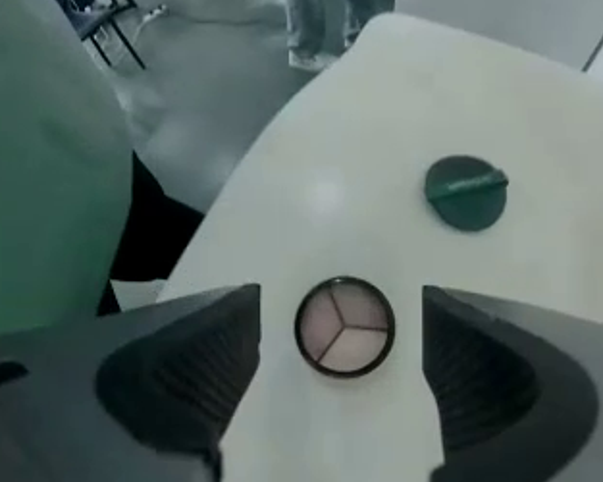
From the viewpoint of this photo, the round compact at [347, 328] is 16.2 centimetres away.
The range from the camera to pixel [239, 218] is 19.9 centimetres.
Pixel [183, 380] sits 6.9 centimetres from the camera.
